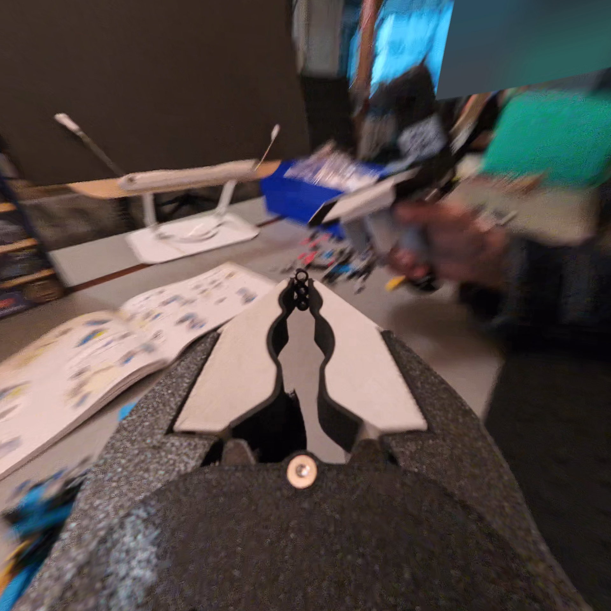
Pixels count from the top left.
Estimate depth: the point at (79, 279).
400 mm
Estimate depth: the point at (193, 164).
400 mm
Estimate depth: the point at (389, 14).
4499 mm
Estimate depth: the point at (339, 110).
1436 mm
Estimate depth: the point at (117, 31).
329 mm
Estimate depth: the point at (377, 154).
1673 mm
